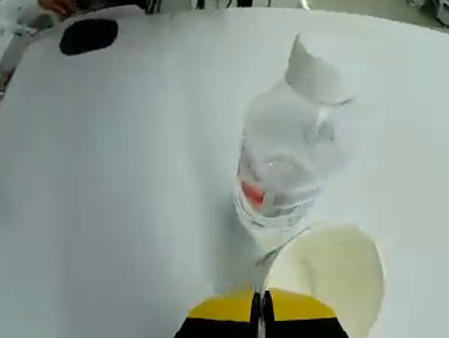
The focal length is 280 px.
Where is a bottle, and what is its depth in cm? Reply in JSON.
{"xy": [298, 124], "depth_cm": 12.5}
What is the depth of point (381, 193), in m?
0.275
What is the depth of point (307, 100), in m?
0.116
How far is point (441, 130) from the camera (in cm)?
34.4
